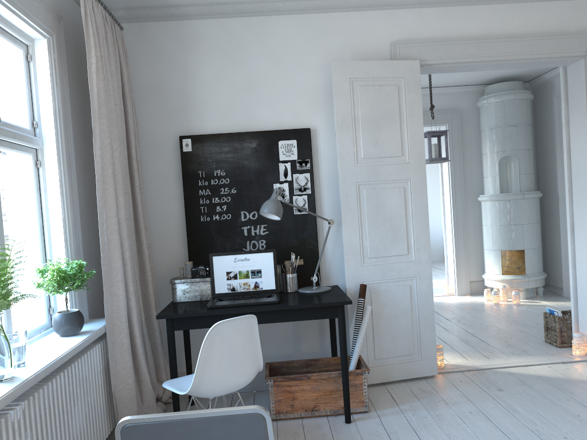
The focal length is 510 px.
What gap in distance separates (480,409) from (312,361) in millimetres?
1110

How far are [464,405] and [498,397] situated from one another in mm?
277

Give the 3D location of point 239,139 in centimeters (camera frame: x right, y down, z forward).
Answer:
(-39, -65, 368)

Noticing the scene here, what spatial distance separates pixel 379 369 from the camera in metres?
3.70

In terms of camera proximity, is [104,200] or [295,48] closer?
[104,200]

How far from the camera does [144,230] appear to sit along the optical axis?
134 inches

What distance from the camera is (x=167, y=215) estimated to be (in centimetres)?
373

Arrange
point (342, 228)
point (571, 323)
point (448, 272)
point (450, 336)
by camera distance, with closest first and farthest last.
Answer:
point (342, 228) → point (571, 323) → point (450, 336) → point (448, 272)

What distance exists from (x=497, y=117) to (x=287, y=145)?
3832mm

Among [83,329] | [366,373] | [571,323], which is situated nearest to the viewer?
[83,329]

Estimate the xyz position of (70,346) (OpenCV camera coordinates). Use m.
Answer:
(-1.05, 0.55, 2.40)

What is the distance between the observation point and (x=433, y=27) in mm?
3770

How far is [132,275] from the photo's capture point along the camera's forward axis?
3.17 m

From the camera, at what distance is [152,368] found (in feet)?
10.9

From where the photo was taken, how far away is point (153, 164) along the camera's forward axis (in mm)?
3710

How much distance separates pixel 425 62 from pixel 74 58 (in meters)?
2.41

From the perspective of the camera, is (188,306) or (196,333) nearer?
(188,306)

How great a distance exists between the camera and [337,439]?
289 centimetres

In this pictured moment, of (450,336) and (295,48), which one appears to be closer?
(295,48)

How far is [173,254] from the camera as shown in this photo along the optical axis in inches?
147

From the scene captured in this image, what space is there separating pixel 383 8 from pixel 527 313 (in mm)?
3715

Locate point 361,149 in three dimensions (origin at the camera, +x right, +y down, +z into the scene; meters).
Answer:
(0.49, -0.57, 3.64)

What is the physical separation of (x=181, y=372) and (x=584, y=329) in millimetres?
3187
